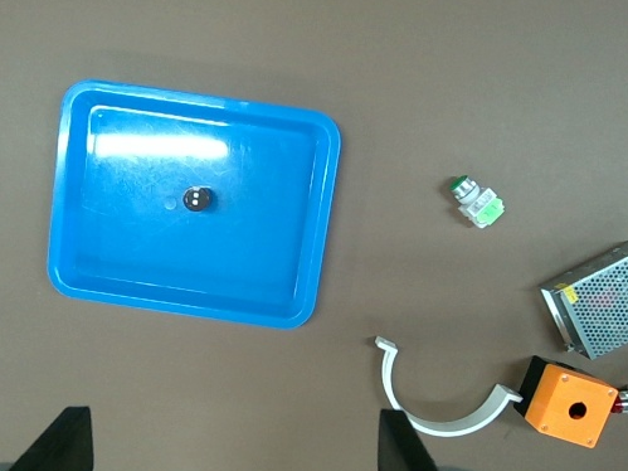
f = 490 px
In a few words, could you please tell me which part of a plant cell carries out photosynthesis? The chloroplast
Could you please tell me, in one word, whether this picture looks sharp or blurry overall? Sharp
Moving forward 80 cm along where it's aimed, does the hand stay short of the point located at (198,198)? nope
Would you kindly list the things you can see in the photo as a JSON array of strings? ["blue tray", "small round black object", "green and silver push-button-like part", "perforated metal box", "orange and black box", "curved white piece", "dark gripper fingers"]
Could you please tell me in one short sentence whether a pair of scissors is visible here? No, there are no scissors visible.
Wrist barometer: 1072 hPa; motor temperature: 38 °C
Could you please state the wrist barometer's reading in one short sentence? The wrist barometer reads 1072 hPa.
